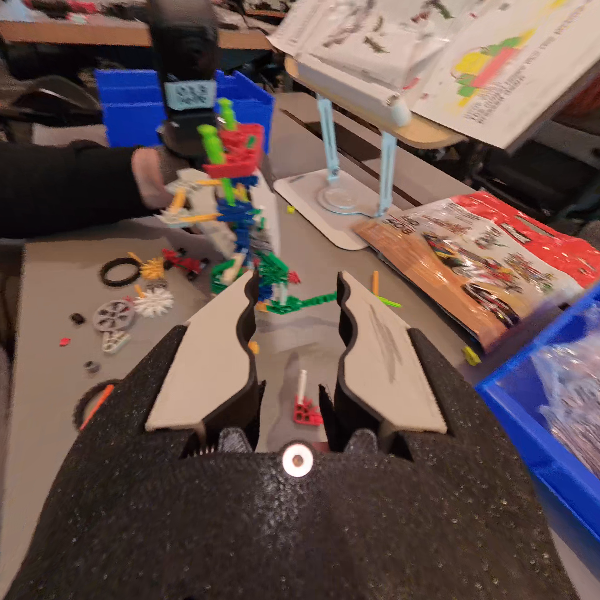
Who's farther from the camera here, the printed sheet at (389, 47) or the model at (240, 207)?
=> printed sheet
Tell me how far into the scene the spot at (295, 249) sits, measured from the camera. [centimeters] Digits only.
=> 36.7
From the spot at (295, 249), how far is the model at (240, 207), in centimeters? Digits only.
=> 23.0
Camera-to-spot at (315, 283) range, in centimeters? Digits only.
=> 32.8
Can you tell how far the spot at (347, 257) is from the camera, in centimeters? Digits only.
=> 36.5
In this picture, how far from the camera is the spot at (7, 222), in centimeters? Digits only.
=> 29.6
